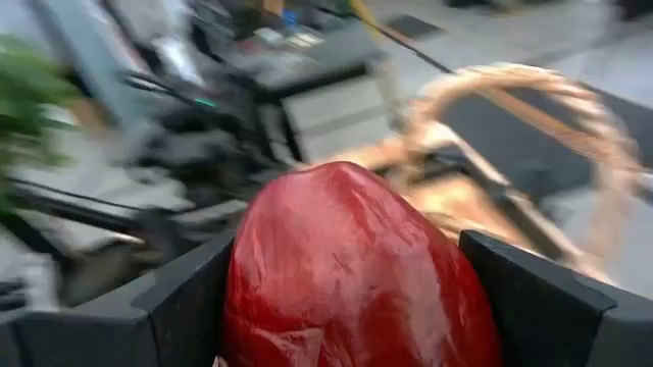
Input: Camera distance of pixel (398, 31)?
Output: 4026 mm
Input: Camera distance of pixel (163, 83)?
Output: 399 mm
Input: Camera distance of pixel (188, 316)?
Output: 72 mm
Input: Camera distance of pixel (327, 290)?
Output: 72 mm
